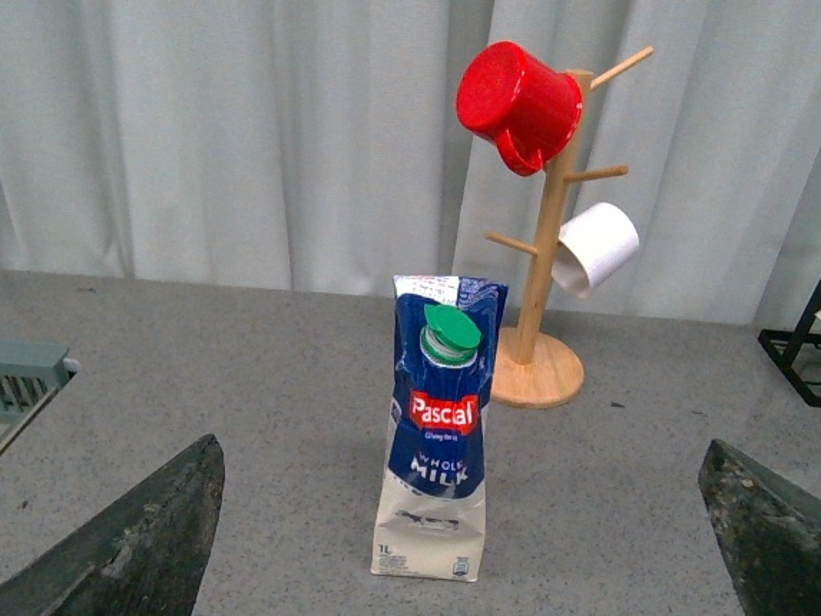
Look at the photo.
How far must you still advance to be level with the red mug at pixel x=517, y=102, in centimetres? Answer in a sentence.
The fingertips would draw level with the red mug at pixel x=517, y=102 after a forward move of 35.1 cm.

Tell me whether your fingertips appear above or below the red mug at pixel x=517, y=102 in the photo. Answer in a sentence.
The fingertips appear below the red mug at pixel x=517, y=102 in the photo.

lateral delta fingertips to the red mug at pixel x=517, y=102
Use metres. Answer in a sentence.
Laterally, the red mug at pixel x=517, y=102 lies away from the gripper tips by 0.070 m right.

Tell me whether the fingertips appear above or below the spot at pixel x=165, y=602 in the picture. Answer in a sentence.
In the picture, the fingertips are above the spot at pixel x=165, y=602.

